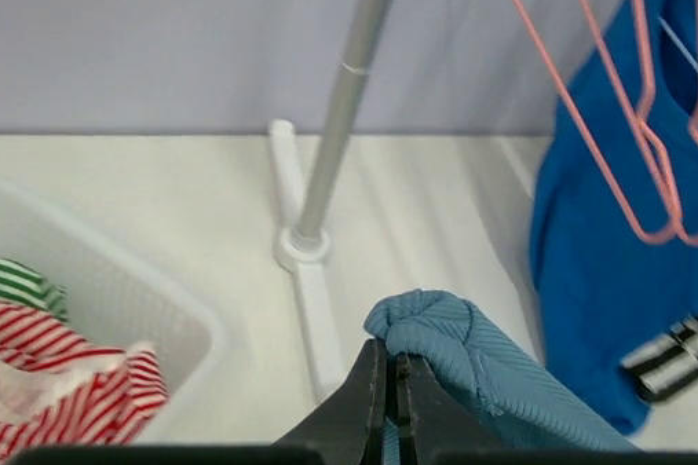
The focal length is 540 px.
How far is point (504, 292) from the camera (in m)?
0.66
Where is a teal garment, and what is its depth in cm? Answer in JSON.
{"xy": [516, 399], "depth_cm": 14.4}
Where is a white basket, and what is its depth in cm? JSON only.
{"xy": [124, 303], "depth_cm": 44.5}
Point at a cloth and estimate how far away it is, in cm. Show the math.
Location: (6, 279)
Edge pixels: (10, 300), (21, 265)
Apparent span = sqrt((21 - 10)**2 + (300 - 265)**2) = 37 px
Real span ~ 3.0 cm
Depth = focal length * real span / apparent span = 540 * 3.0 / 37 = 43.8 cm
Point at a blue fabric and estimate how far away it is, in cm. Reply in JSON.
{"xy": [614, 290], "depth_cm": 56.4}
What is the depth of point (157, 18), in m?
0.52
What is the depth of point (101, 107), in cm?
58.7
